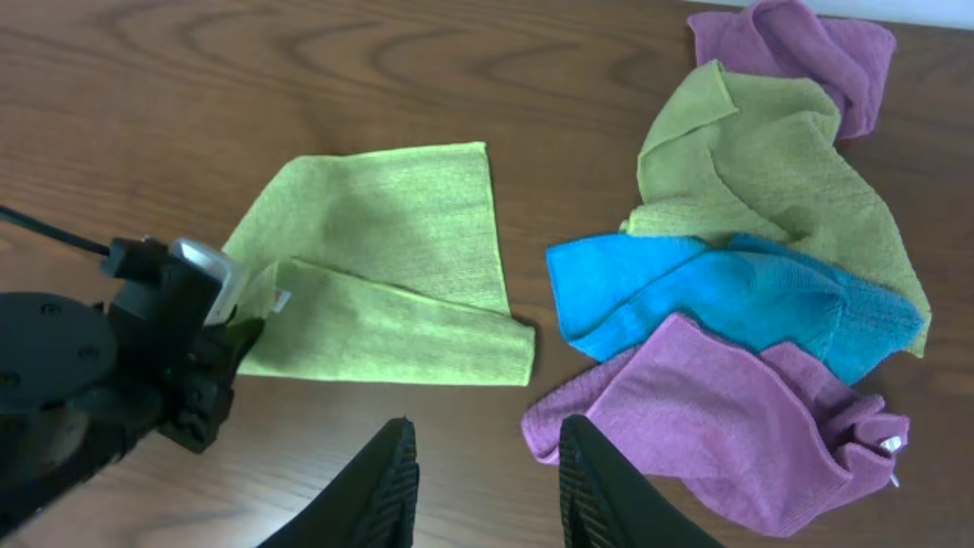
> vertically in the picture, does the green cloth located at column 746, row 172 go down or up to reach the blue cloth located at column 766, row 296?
down
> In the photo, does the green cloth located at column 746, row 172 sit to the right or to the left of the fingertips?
right
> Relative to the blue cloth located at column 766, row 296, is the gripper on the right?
no
